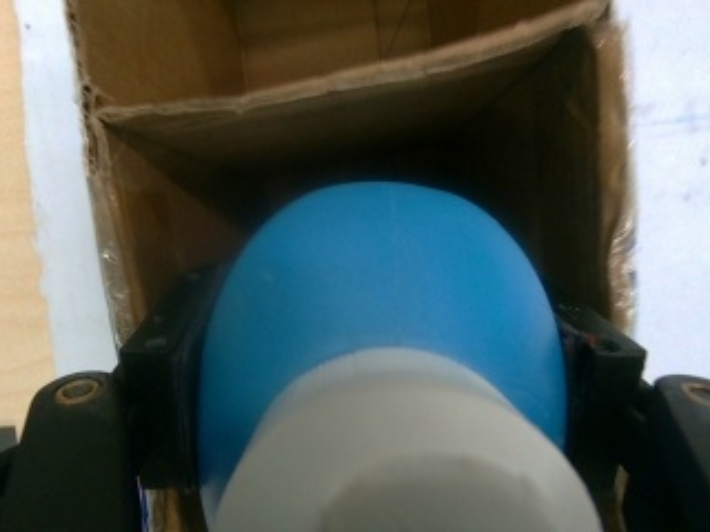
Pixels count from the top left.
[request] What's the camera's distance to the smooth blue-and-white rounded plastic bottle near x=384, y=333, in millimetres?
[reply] ~70 millimetres
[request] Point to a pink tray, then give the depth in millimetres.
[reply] Not found
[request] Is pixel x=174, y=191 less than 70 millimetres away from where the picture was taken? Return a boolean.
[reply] False
